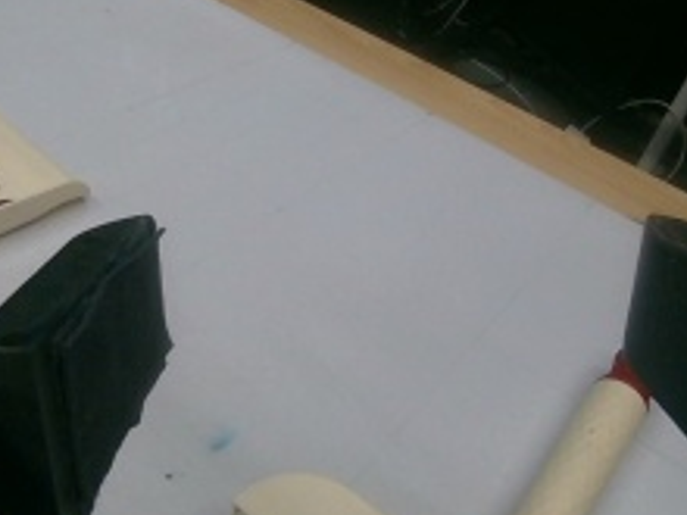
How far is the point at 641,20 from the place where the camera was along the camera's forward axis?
1589mm

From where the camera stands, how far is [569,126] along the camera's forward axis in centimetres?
175.1

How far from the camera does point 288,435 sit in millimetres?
259

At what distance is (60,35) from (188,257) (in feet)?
0.730

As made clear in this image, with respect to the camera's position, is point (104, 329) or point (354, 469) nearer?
point (104, 329)

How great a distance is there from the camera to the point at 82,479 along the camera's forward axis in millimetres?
72

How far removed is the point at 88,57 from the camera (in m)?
0.428

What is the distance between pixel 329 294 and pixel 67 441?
0.809 ft

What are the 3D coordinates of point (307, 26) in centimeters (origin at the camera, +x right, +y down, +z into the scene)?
(-2.9, -19.0, 55.2)

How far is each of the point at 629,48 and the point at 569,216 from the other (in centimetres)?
145.3

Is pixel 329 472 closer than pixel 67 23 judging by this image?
Yes

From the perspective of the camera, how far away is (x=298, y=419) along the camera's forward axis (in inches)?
10.39

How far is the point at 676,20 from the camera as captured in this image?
4.984 ft

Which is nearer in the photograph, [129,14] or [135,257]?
[135,257]

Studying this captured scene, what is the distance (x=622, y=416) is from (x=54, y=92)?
1.135 ft

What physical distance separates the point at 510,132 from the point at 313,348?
26.7 cm

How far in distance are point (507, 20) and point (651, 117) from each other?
0.518 m

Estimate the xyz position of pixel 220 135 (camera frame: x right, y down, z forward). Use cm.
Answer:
(-7.1, -7.1, 39.1)

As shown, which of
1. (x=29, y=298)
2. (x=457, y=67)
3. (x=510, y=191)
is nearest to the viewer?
(x=29, y=298)

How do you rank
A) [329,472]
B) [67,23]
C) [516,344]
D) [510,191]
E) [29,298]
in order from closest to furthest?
1. [29,298]
2. [329,472]
3. [516,344]
4. [510,191]
5. [67,23]

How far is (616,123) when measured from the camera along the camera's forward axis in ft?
5.680

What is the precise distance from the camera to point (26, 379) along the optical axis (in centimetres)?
6.5

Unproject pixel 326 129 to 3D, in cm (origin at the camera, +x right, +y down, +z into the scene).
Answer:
(-1.0, -7.9, 41.6)
